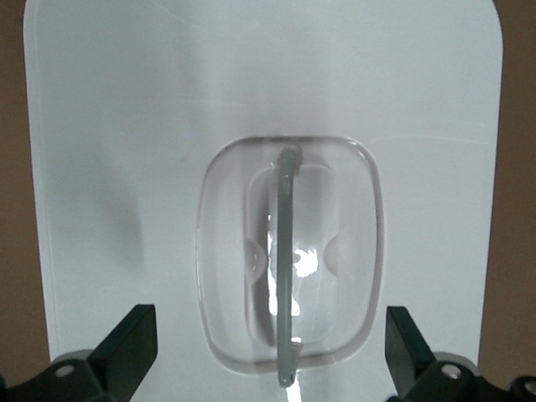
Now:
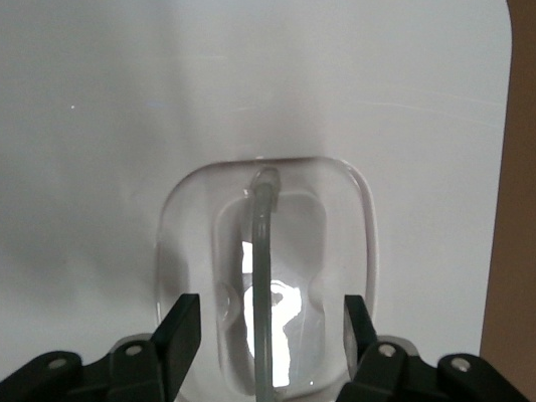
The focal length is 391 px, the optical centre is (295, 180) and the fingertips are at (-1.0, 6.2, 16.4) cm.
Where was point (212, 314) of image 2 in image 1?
[241, 268]
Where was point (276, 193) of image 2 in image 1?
[298, 166]
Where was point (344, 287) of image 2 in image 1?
[356, 256]
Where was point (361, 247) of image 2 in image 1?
[371, 220]
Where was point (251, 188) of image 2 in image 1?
[278, 162]
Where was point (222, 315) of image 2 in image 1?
[250, 269]
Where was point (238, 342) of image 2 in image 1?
[263, 294]
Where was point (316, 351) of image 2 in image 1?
[330, 310]
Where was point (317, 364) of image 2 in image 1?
[330, 323]
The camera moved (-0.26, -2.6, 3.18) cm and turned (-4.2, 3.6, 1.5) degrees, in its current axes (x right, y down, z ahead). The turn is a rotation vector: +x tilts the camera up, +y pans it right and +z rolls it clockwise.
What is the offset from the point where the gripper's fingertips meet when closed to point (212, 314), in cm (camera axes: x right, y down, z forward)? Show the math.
In image 1: (241, 268)
Lens distortion: small
Without the rotation = (241, 268) rotated by (4.2, -3.6, -1.5) degrees = (219, 241)
Disparity in y = 241 - 314 = -73 px
Pixels from centre = 241 - 180 = 61 px
Depth = (focal length × move down - pixels from centre × move ahead) / disparity = (391 × (-2.6) - 61 × 3.18) / (-73) = (-1016.6 - 193.98) / (-73) = -1210.58 / (-73) = 16.6 cm
Right of the camera = (x - centre x) × depth / focal length = (212 - 295) × 16.6 / 391 = -3.5 cm
Down from the camera = (y - centre y) × depth / focal length = (314 - 180) × 16.6 / 391 = 5.7 cm
Offset = (right, down, depth) - fingertips = (-3.5, 5.7, 16.6) - (-1.0, 6.2, 16.4) = (-2.5, -0.5, 0.2) cm
Would the fingertips close on that exact spot? maybe
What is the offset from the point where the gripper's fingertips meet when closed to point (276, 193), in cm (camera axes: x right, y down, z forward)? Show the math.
In image 1: (298, 166)
Lens distortion: small
Without the rotation = (298, 166) rotated by (4.2, -3.6, -1.5) degrees = (273, 137)
Disparity in y = 137 - 193 = -56 px
Pixels from centre = 137 - 180 = -43 px
Depth = (focal length × move down - pixels from centre × move ahead) / disparity = (391 × (-2.6) - (-43) × 3.18) / (-56) = (-1016.6 - (-136.74)) / (-56) = -879.86 / (-56) = 15.7 cm
Right of the camera = (x - centre x) × depth / focal length = (276 - 295) × 15.7 / 391 = -0.8 cm
Down from the camera = (y - centre y) × depth / focal length = (193 - 180) × 15.7 / 391 = 0.5 cm
Offset = (right, down, depth) - fingertips = (-0.8, 0.5, 15.7) - (-1.0, 6.2, 16.4) = (0.2, -5.7, -0.7) cm
Would the fingertips close on that exact spot? no
